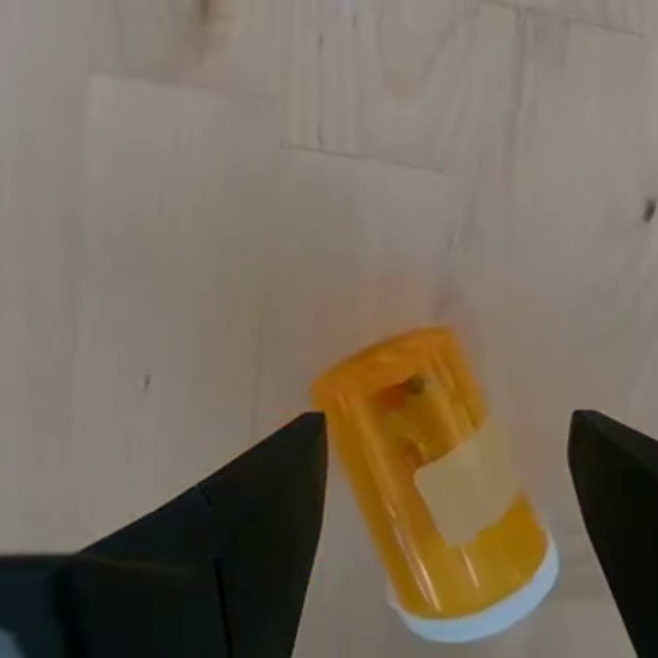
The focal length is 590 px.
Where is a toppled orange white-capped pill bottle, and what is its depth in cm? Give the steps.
Pixel: (439, 485)
Edge pixels: (365, 516), (508, 460)
Span in pixels = √((508 − 365)² + (516 − 460)²) = 154 px
Real span ≈ 3.7 cm
Depth = focal length × real span ÷ span in pixels = 590 × 3.7 ÷ 154 = 14.2 cm
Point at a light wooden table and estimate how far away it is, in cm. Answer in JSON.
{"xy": [21, 238], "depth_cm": 14.4}
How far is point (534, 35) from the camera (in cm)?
15.5
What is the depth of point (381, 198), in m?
0.16
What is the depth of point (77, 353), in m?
0.15
